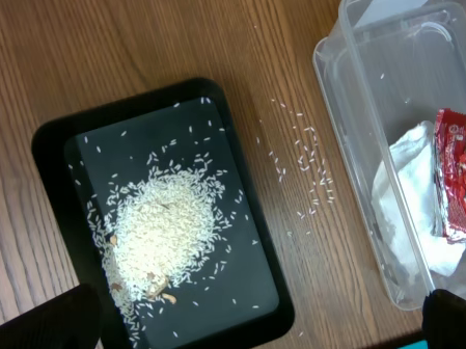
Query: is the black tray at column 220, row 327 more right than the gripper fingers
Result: no
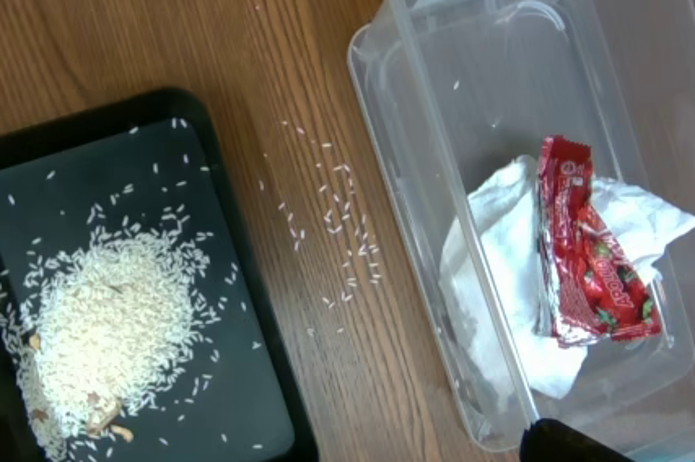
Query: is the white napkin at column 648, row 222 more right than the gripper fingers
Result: yes
